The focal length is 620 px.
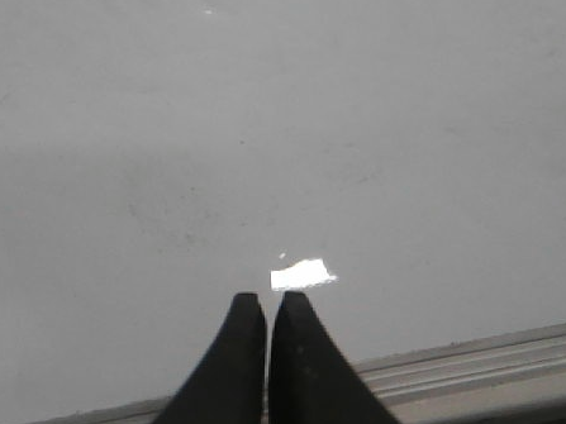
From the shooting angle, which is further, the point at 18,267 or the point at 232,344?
the point at 18,267

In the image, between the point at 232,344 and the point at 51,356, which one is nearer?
the point at 232,344

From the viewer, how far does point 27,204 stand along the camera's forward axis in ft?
0.526

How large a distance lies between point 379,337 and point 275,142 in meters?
0.057

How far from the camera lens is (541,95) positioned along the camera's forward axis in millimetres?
173

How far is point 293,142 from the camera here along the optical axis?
168 millimetres

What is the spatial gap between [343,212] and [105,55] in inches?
3.03

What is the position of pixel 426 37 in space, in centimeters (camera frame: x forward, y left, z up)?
(17.2, -4.0, 4.9)

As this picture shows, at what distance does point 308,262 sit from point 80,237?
0.059 meters

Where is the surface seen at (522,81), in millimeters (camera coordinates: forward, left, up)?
(172, -66, 36)

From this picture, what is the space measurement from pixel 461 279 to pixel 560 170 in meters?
0.041

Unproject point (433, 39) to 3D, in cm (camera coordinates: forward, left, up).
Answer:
(17.2, -4.2, 4.8)

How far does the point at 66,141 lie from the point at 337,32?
79 millimetres

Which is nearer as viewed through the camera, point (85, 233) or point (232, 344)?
point (232, 344)

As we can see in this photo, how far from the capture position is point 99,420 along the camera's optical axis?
153 millimetres

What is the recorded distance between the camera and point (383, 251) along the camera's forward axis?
0.550 ft

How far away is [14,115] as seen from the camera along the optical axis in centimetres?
16.2

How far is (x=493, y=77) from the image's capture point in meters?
0.172

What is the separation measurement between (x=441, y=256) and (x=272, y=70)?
0.221 feet

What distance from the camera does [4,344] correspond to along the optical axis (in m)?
0.156

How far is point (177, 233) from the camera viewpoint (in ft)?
0.536
